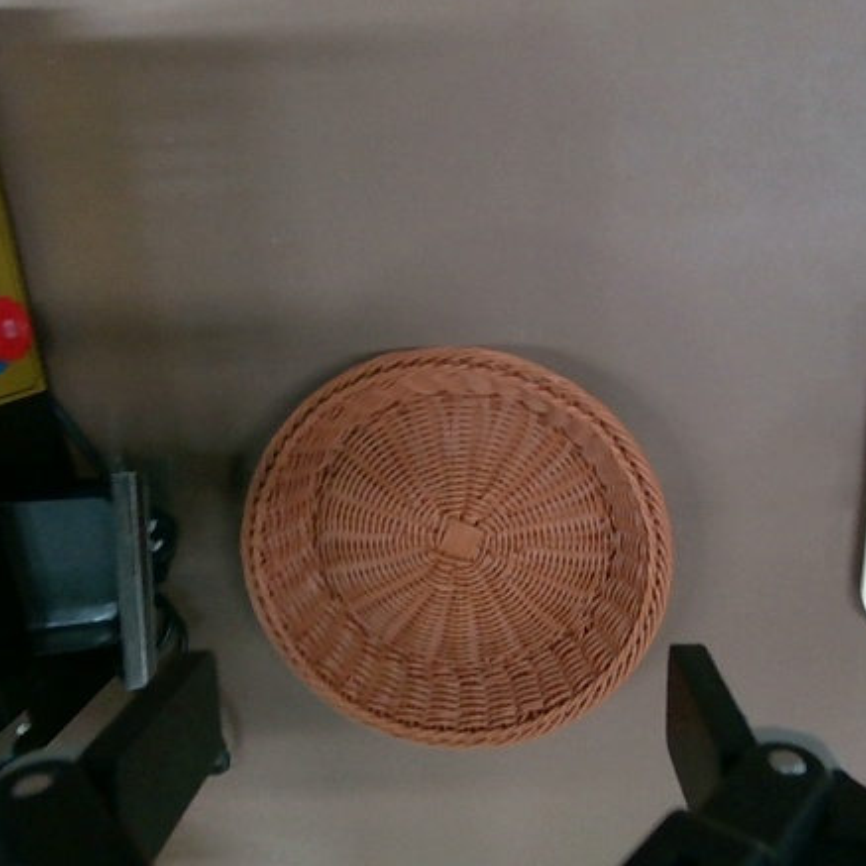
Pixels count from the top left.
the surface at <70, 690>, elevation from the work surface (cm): 5.9
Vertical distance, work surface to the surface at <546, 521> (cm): 1.7
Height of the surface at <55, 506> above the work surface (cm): 7.0
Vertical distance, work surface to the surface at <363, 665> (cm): 3.1
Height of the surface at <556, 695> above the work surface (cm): 4.6
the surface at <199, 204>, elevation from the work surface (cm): 0.0
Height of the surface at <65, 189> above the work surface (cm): 0.0
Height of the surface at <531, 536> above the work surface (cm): 1.7
